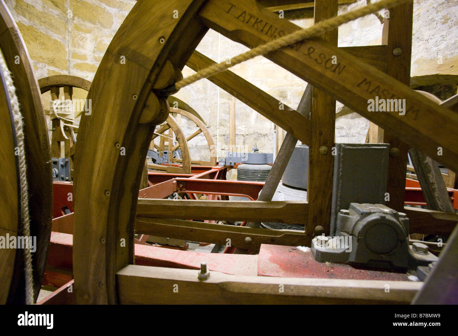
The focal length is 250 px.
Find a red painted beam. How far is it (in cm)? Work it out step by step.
Position in the image: (312, 267)
Opposite edges: (259, 259), (407, 279)
Size in pixels = sqrt((407 - 259)^2 + (279 - 259)^2) = 149 px
True size ≈ 27.3 cm
Distance from the camera = focal length * true size / size in pixels = 250 * 27.3 / 149 = 45.8 cm
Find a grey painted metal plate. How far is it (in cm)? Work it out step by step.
Position in the image: (358, 176)
Opposite edges: (329, 233), (375, 143)
Size in pixels = sqrt((375 - 329)^2 + (233 - 143)^2) = 101 px
True size ≈ 21.6 cm
Distance from the camera = focal length * true size / size in pixels = 250 * 21.6 / 101 = 53.5 cm
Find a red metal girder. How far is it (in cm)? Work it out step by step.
Position in the image: (154, 258)
Opposite edges: (49, 252), (254, 263)
Size in pixels = sqrt((254 - 49)^2 + (263 - 252)^2) = 205 px
True size ≈ 46.2 cm
Distance from the camera = focal length * true size / size in pixels = 250 * 46.2 / 205 = 56.3 cm
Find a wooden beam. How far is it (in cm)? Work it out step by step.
Position in the image: (251, 290)
Opposite edges: (118, 285), (416, 292)
Size in pixels = sqrt((416 - 118)^2 + (292 - 285)^2) = 298 px
True size ≈ 46.5 cm
Distance from the camera = focal length * true size / size in pixels = 250 * 46.5 / 298 = 39.0 cm
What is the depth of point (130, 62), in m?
0.38
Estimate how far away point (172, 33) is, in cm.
37.1
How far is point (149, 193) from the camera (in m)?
1.09
